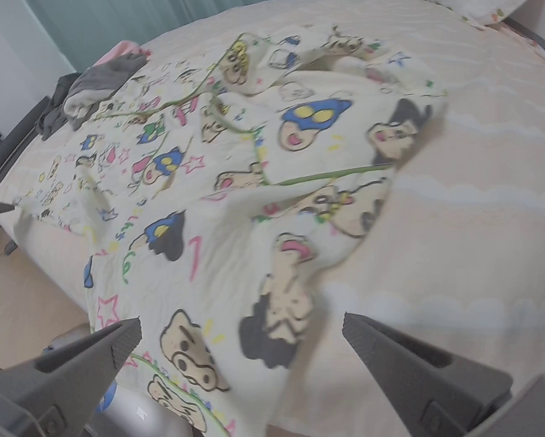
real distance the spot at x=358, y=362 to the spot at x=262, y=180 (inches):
5
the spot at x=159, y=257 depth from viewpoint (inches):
5
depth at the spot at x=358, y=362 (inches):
4
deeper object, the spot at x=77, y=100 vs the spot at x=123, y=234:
spot at x=77, y=100
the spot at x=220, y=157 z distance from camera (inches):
6
